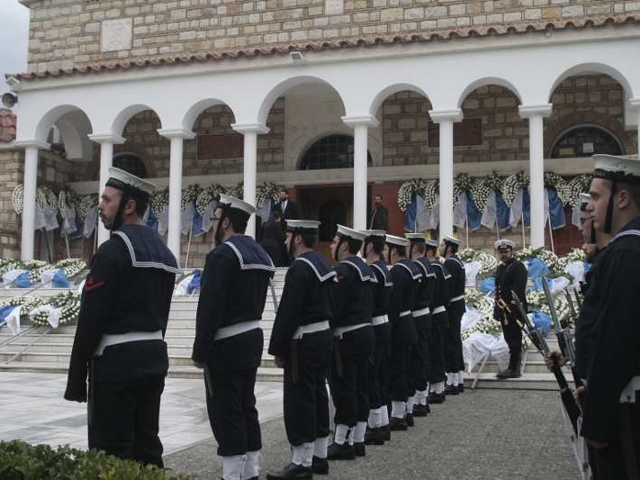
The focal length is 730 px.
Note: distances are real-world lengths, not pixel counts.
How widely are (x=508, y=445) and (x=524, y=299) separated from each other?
413 cm

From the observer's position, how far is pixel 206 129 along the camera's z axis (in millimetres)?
20900

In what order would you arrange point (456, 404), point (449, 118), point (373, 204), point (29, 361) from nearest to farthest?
point (456, 404), point (29, 361), point (449, 118), point (373, 204)

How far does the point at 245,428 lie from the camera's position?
15.2ft

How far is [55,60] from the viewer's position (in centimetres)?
2234

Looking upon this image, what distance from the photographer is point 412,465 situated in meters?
5.63

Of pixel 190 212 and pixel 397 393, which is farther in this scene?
pixel 190 212

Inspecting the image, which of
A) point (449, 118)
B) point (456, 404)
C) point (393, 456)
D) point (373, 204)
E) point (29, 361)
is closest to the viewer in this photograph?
point (393, 456)

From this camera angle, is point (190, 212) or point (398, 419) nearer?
point (398, 419)

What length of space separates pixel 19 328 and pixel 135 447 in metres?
10.7

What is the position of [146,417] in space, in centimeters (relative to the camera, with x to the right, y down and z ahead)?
(-96, 98, 407)

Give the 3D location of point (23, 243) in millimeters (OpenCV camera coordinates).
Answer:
(-7219, 88, 18044)

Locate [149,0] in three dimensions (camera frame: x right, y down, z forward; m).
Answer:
(-4.99, -7.03, 21.66)

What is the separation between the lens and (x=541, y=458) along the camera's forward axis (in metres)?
5.84

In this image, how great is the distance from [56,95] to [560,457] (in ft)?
52.5

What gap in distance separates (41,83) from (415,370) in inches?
565

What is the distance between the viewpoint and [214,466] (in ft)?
18.1

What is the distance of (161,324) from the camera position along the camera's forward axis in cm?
415

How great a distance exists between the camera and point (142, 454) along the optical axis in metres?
4.04

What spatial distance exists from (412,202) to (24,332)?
9.33 m

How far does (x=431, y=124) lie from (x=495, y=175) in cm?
227

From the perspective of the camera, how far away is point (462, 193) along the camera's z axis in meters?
17.9

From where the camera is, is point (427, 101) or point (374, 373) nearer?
point (374, 373)
